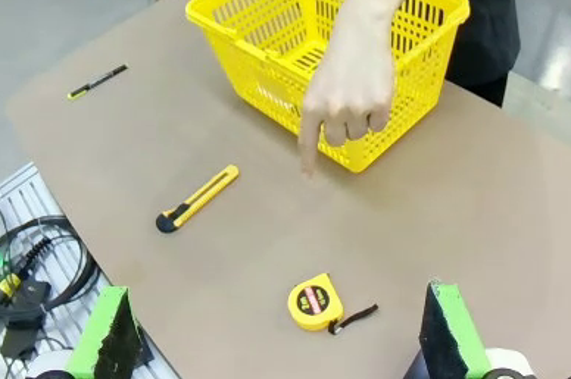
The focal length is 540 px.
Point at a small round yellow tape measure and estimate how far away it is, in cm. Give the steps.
Location: (314, 304)
Opposite edges: (292, 316), (336, 294)
Size in the image = √((336 - 292)² + (316 - 294)²) = 49 px
True size ≈ 5.8 cm
Distance = focal length · true size / size in the image = 540 · 5.8 / 49 = 63.9 cm
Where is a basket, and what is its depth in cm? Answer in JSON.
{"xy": [265, 18], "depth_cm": 88.1}
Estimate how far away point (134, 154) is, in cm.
85.6
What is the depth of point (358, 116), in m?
0.48
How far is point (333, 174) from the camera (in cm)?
75.3
